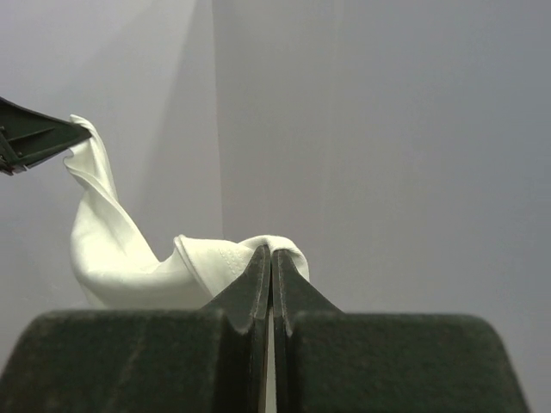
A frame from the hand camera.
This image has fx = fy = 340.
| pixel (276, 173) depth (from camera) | 88.9 cm |
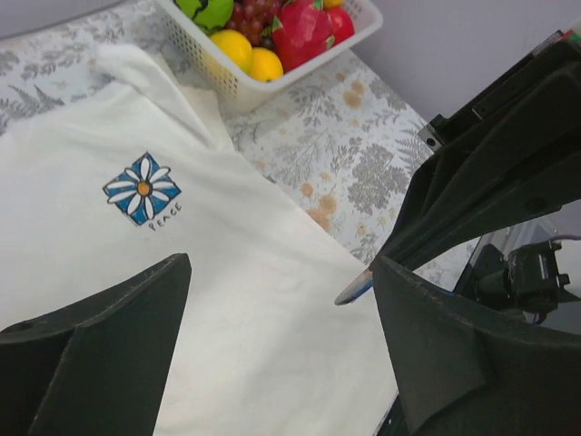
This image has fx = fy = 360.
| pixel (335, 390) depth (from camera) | 43.9 cm |
